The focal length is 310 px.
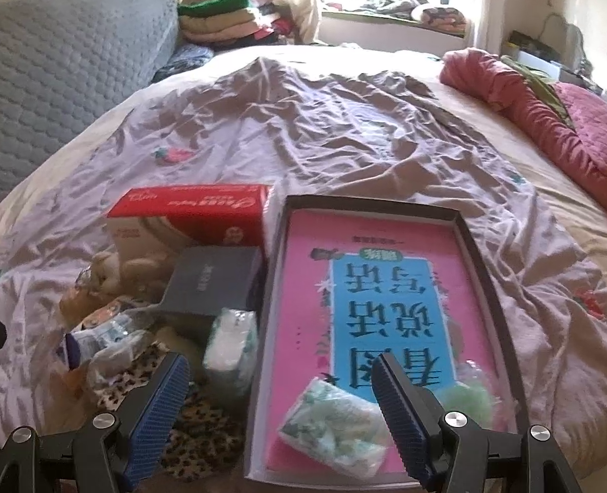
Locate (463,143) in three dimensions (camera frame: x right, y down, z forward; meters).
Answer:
(0.348, -0.228, 0.588)

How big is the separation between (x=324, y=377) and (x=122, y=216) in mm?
249

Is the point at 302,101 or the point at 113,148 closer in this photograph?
the point at 113,148

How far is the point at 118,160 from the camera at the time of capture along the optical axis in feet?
1.704

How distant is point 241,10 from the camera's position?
141.7 cm

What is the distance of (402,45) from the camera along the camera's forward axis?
2.355m

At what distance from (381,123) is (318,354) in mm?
534

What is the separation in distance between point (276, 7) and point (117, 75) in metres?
1.710

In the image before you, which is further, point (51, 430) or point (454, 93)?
point (454, 93)

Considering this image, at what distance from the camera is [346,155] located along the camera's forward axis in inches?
20.17

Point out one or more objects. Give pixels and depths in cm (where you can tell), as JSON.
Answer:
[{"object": "pale green puff", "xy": [470, 391]}, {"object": "pink book", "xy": [369, 283], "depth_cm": 30.9}, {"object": "green-white packet", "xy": [334, 421], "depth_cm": 18.7}, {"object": "red quilt", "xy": [591, 131]}]

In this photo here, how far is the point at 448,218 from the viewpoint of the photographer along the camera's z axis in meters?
0.367

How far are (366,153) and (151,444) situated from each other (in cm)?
50.8

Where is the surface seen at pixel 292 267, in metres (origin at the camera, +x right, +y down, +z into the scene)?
(-0.012, 0.021, 0.320)

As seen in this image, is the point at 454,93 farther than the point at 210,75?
No

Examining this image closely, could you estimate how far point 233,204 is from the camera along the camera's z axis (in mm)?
282

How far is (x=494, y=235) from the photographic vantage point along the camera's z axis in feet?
1.204

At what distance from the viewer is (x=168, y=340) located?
0.242m
